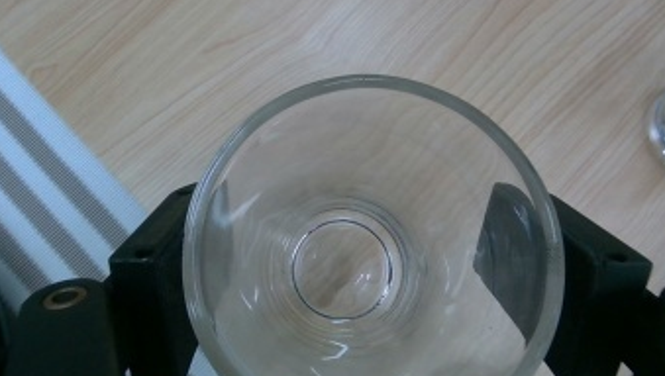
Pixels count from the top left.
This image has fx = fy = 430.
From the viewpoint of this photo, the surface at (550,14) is 26.1 cm away.
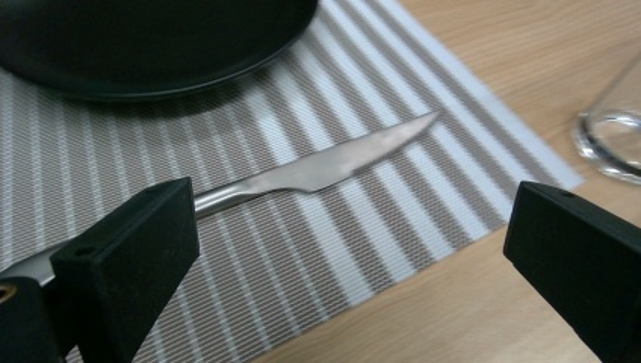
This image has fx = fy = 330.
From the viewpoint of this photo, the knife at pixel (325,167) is 17.3 cm away.
